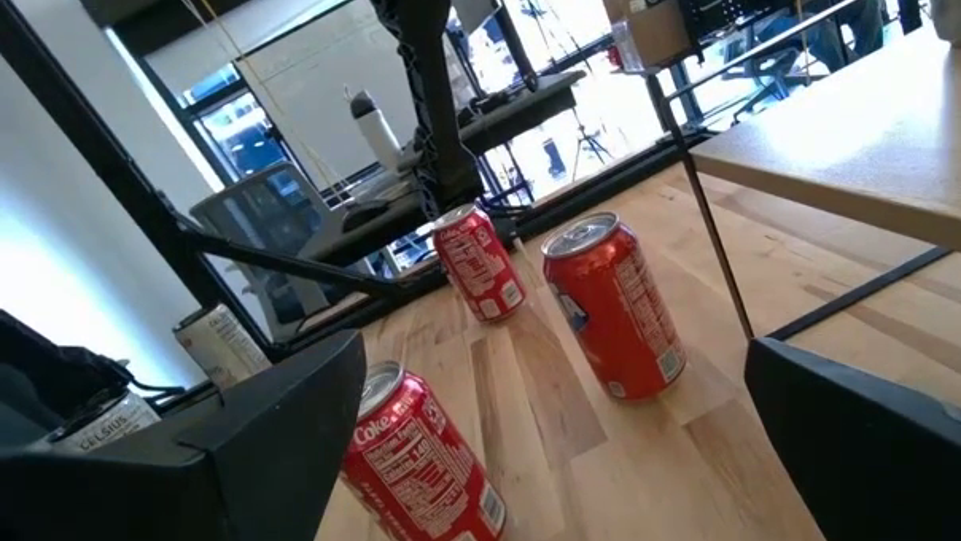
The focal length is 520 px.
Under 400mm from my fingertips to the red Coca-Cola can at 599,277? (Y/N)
Y
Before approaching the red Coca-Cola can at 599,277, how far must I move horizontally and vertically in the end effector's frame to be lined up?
right by 38mm, down by 62mm
